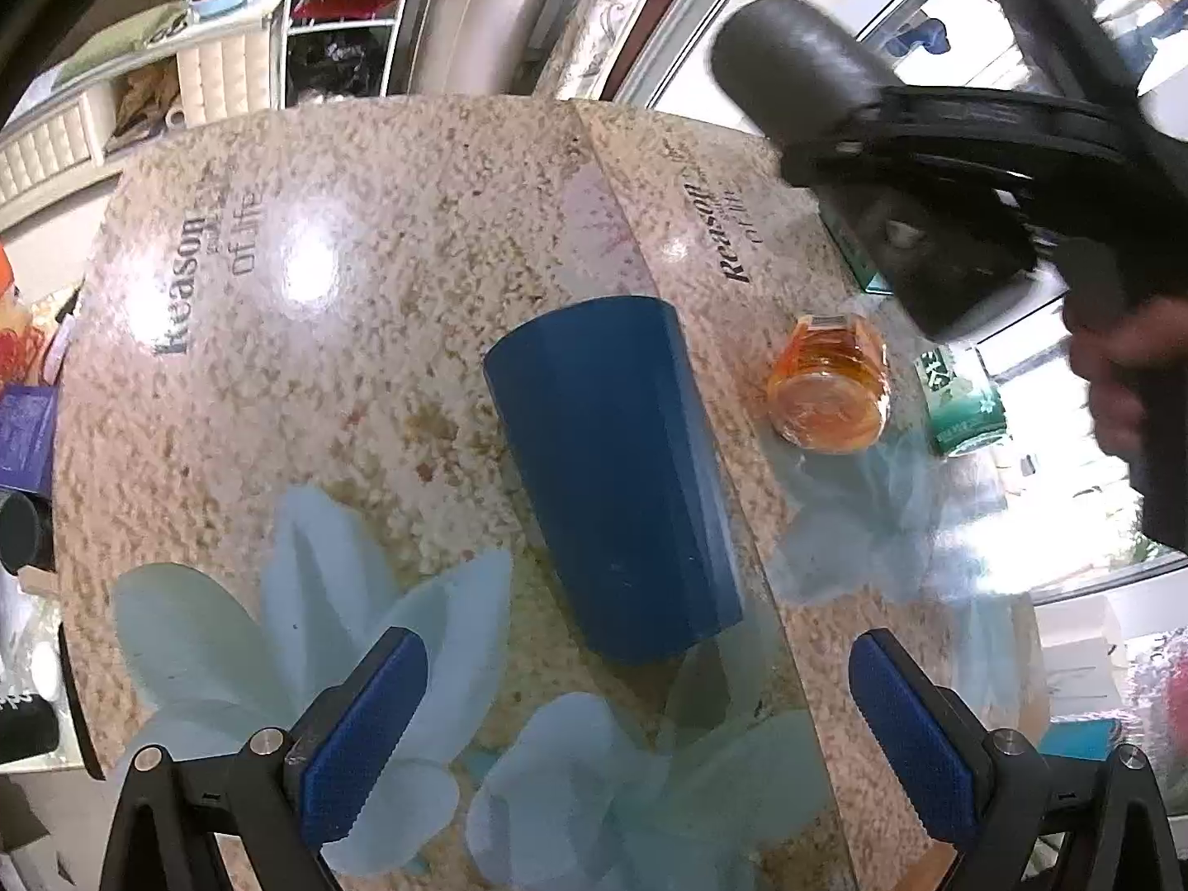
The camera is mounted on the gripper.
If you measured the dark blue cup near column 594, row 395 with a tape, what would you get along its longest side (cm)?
Approximately 11.5 cm.
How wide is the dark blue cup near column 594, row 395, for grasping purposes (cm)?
Approximately 6.4 cm.
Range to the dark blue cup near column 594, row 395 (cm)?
Approximately 15.2 cm.
